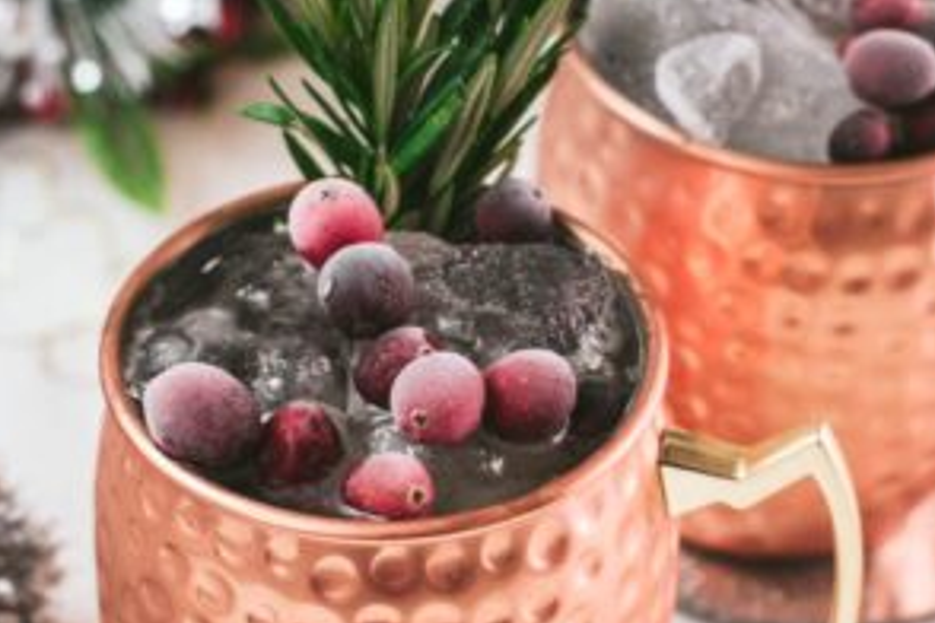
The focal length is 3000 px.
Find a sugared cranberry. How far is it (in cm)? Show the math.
Location: (201, 414)
Opposite edges: (147, 386), (252, 443)
Apparent span = sqrt((252 - 147)**2 + (443 - 386)**2) = 119 px
Actual span ~ 1.8 cm
Distance from the camera = focal length * actual span / apparent span = 3000 * 1.8 / 119 = 45.4 cm
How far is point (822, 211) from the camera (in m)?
0.538
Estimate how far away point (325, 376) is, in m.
0.486
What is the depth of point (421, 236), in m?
0.503
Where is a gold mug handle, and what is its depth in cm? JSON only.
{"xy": [742, 491], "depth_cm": 48.8}
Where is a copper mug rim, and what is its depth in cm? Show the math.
Location: (354, 526)
Opposite edges: (100, 367), (647, 424)
Apparent span = sqrt((647 - 100)**2 + (424 - 367)**2) = 550 px
Actual span ~ 8.8 cm
Distance from the camera = focal length * actual span / apparent span = 3000 * 8.8 / 550 = 48.0 cm
